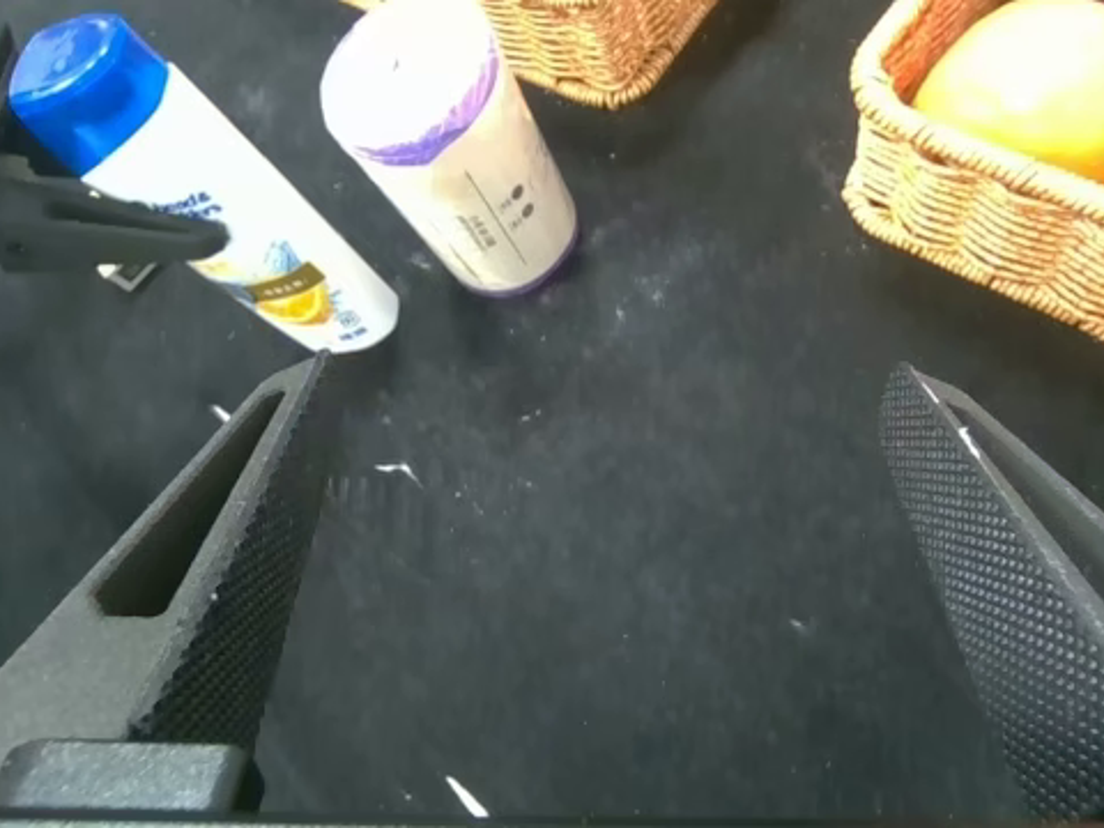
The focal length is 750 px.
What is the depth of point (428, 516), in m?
0.316
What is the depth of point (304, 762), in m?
0.298
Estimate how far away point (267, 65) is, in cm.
44.6
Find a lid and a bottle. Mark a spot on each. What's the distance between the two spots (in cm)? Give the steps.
Lid: at (412, 67), depth: about 24.5 cm
Bottle: at (428, 118), depth: about 23.9 cm
Gap in the image plane: about 2.0 cm
Depth gap = 24.5 - 23.9 = 0.6 cm
Distance = sqrt(gap in the image plane^2 + depth gap^2) = sqrt(2.0^2 + 0.6^2) = 2.1 cm
